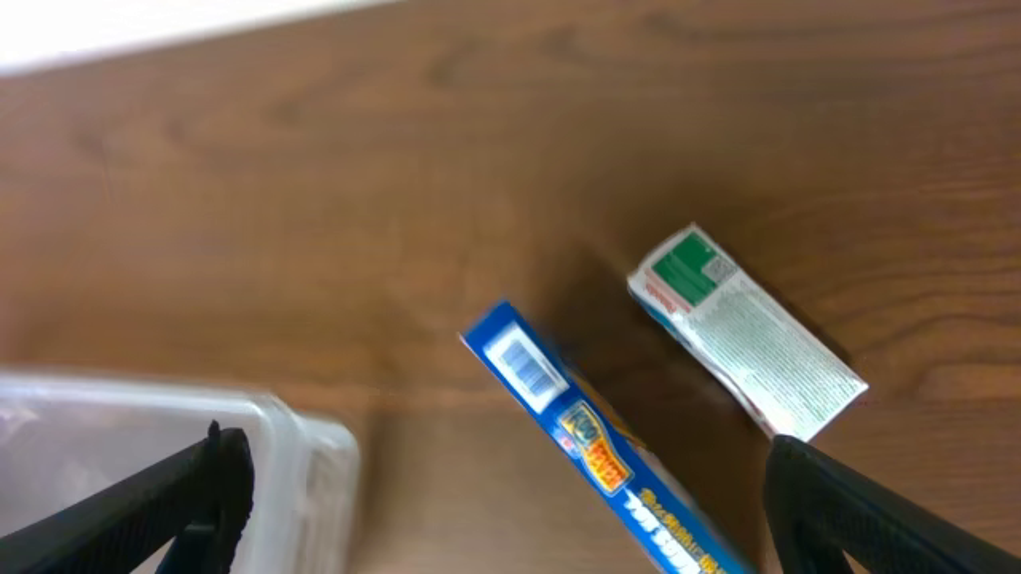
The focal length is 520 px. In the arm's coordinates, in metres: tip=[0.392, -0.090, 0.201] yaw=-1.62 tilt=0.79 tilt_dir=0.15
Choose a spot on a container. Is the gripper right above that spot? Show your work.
Container: pixel (90, 429)
Spot straight below the gripper: (581, 473)
Error right in the image ≈ -0.347 m
Error up in the image ≈ 0.024 m
Image right, in the arm's axes = (cos(yaw), sin(yaw)) = (cos(-1.62), sin(-1.62)) = (-0.049, -0.999)
Image up, in the arm's axes = (-sin(yaw), cos(yaw)) = (0.999, -0.049)
Move = error right * image right + error up * image up = -0.347 * (-0.049, -0.999) + 0.024 * (0.999, -0.049) = (0.041, 0.345) m
Goal = tip + move = (0.392, -0.090) + (0.041, 0.345) = (0.433, 0.255) m
Distance to move = sqrt(0.041^2 + 0.345^2) = 0.347 m
Lined up (within 0.02 m)? 0.347 >= 0.02, so no
